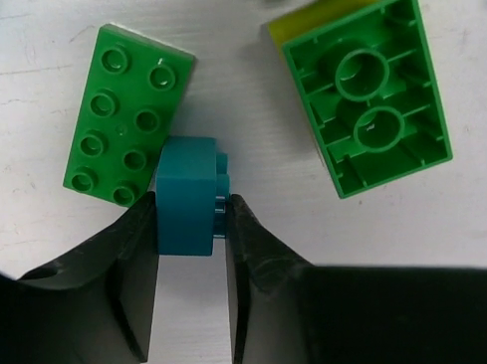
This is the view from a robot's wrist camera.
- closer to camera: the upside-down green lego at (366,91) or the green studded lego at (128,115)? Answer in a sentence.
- Comparing how far the upside-down green lego at (366,91) and the green studded lego at (128,115) are from the camera, the nearer is the upside-down green lego.
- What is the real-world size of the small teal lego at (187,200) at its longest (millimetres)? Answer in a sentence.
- The actual length of the small teal lego at (187,200) is close to 43 millimetres.
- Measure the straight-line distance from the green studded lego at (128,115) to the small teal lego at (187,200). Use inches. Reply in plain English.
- Straight-line distance, the green studded lego at (128,115) to the small teal lego at (187,200): 1.4 inches.
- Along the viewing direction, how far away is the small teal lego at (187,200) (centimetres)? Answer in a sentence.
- From the lens, the small teal lego at (187,200) is about 12.7 centimetres away.
